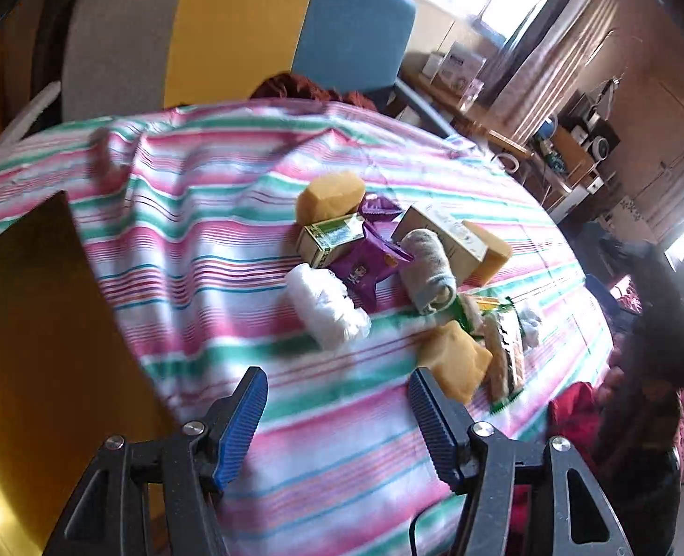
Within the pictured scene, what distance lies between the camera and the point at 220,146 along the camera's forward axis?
316mm

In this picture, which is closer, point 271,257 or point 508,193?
point 271,257

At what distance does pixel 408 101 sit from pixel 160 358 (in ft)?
3.210

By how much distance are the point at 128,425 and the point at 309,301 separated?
166mm

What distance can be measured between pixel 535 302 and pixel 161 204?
528 millimetres

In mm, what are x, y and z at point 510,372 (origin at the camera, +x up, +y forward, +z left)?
(-96, 249, -176)

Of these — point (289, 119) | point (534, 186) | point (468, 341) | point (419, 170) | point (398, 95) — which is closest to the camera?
point (468, 341)

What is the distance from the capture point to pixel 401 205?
14.95 inches

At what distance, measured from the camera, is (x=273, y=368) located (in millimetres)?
199

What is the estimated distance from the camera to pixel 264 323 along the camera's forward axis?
21.7 centimetres

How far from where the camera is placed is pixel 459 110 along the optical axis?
0.845 metres

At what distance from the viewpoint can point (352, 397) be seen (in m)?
0.208

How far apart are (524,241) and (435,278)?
0.380 metres

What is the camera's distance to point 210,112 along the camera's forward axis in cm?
37.9

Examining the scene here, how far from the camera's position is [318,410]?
0.193 meters

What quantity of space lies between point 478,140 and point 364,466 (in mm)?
1216

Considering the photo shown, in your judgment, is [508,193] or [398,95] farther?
[398,95]

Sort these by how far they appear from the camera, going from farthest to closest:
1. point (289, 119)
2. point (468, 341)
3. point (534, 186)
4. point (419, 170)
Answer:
point (534, 186), point (419, 170), point (289, 119), point (468, 341)

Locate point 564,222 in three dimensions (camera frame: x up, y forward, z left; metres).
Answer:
(0.535, 1.996, -2.020)

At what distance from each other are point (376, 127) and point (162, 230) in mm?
390

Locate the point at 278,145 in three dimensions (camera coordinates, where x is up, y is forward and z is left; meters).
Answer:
(0.179, 0.351, 0.084)

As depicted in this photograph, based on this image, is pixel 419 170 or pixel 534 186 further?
pixel 534 186

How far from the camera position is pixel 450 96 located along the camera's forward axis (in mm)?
968
